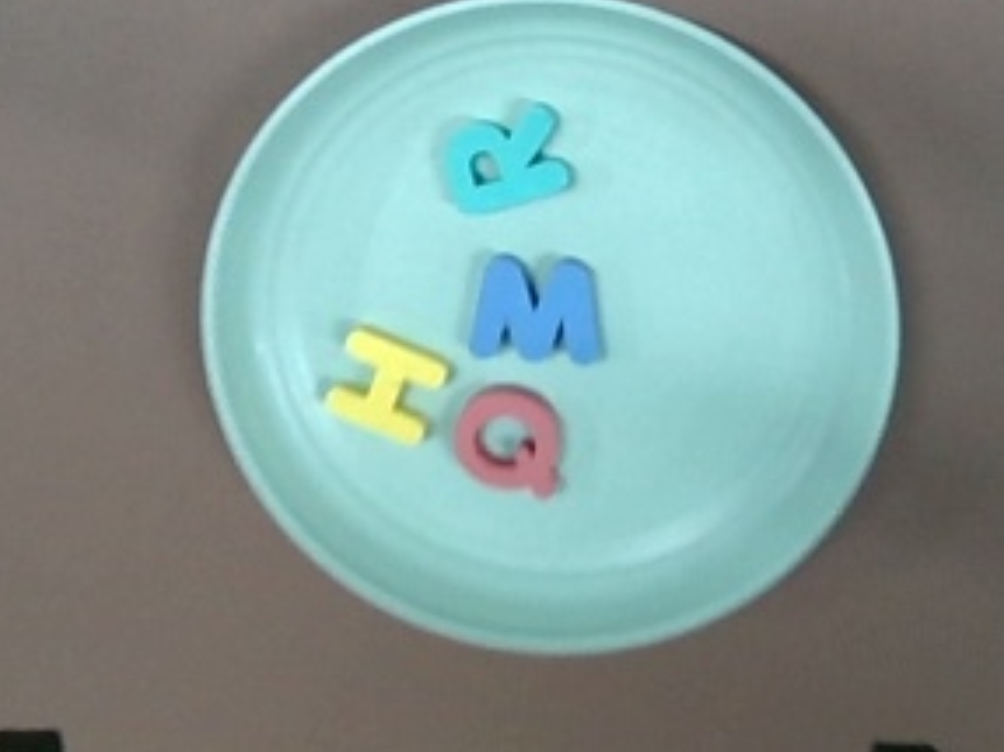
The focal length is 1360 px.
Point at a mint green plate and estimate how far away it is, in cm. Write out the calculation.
Pixel: (725, 424)
Edge pixels: (204, 323), (897, 323)
Apparent size = 897 - 204 = 693 px
True size ≈ 19.9 cm
Distance = focal length × true size / apparent size = 1360 × 19.9 / 693 = 39.1 cm
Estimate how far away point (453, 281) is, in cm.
40.9
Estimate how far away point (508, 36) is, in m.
0.38
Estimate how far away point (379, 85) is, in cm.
38.5
